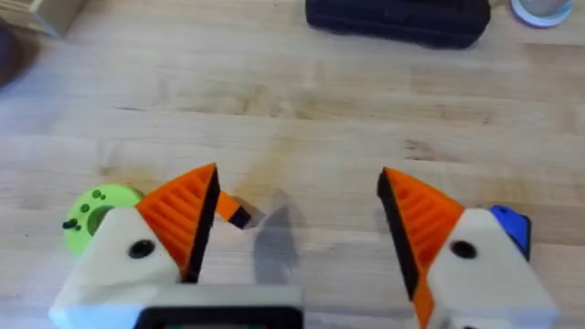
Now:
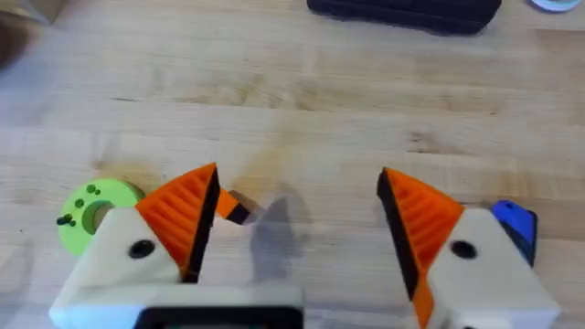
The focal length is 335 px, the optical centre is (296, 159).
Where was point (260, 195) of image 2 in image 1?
[260, 200]
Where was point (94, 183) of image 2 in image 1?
[99, 188]
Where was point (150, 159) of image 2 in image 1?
[154, 166]
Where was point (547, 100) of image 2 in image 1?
[537, 109]
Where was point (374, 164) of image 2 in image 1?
[371, 171]
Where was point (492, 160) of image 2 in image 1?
[486, 167]
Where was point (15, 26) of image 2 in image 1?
[27, 39]
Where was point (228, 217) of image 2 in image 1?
[229, 219]
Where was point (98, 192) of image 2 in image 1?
[103, 197]
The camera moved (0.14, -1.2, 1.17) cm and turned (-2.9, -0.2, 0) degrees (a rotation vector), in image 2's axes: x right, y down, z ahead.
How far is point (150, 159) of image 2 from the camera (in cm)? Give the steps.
In image 1: (154, 166)
Lens distortion: small
With the camera's turn undone = (154, 166) rotated by (2.9, 0.2, 0) degrees = (155, 149)
Shift in y = 149 - 159 = -10 px
Pixels from centre = 149 - 159 = -10 px
Depth = (focal length × move down - pixels from centre × move ahead) / shift = (335 × (-1.2) - (-10) × 1.17) / (-10) = (-402 - (-11.7)) / (-10) = -390.3 / (-10) = 39.0 cm
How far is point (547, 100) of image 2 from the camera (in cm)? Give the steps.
In image 1: (537, 109)
Lens distortion: small
With the camera's turn undone = (537, 109) rotated by (2.9, 0.2, 0) degrees = (541, 91)
Shift in y = 91 - 100 = -9 px, too small to triangulate
Depth by eye ≈ 42.1 cm
